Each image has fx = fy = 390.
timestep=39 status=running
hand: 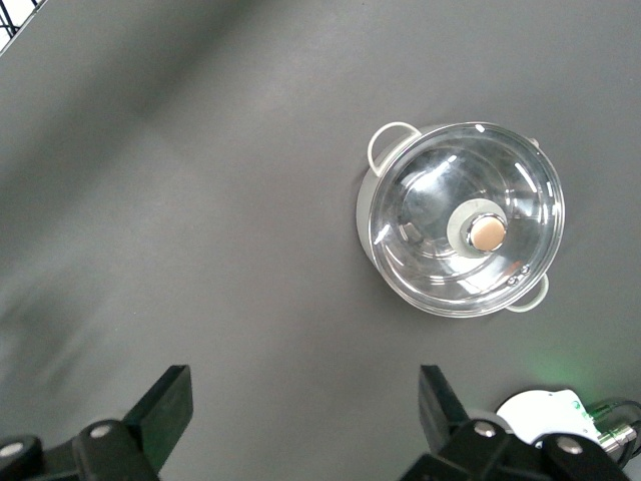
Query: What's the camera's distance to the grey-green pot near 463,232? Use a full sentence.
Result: The picture puts the grey-green pot near 463,232 at a depth of 42.5 centimeters.
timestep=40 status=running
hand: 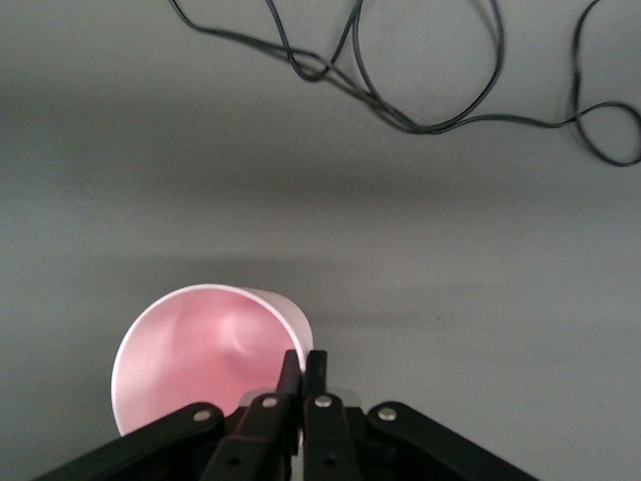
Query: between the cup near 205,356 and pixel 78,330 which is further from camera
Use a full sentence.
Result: Of the cup near 205,356 and pixel 78,330, the one sitting further away is pixel 78,330.
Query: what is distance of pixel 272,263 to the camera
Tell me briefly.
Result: Pixel 272,263 appears at a camera distance of 34.4 centimeters.
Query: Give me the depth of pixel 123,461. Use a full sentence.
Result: As far as I can tell, pixel 123,461 is 9.4 centimeters from the camera.
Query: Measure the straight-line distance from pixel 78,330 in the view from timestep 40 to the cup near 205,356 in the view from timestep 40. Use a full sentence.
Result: The distance separating pixel 78,330 in the view from timestep 40 and the cup near 205,356 in the view from timestep 40 is roughly 21.9 centimeters.
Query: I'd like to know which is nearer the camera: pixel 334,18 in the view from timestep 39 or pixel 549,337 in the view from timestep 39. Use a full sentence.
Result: Pixel 334,18 in the view from timestep 39 and pixel 549,337 in the view from timestep 39 differ in depth, and the closer of them is pixel 334,18 in the view from timestep 39.
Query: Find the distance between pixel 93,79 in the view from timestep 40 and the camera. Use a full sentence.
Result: The distance between the lens and pixel 93,79 in the view from timestep 40 is 33.2 centimeters.
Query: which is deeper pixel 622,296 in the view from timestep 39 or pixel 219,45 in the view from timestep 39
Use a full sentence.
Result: Of the two, pixel 622,296 in the view from timestep 39 and pixel 219,45 in the view from timestep 39, the farther is pixel 622,296 in the view from timestep 39.
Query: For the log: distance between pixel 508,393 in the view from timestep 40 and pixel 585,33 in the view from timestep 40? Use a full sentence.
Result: The distance separating pixel 508,393 in the view from timestep 40 and pixel 585,33 in the view from timestep 40 is roughly 32.5 centimeters.
